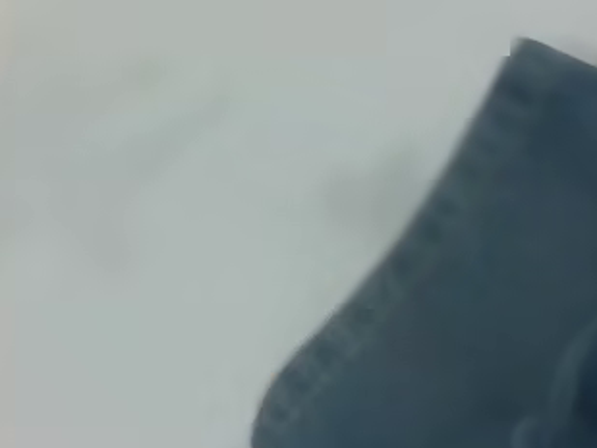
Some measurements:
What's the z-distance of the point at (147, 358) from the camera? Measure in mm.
Approximately 470 mm.
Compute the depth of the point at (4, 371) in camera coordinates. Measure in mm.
Estimated at 514 mm.
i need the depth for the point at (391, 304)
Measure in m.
About 0.408 m from the camera.
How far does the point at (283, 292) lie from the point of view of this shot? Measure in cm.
44.2 cm.
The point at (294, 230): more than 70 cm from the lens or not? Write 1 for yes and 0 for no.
0
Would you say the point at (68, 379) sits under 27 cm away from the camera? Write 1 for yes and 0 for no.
0
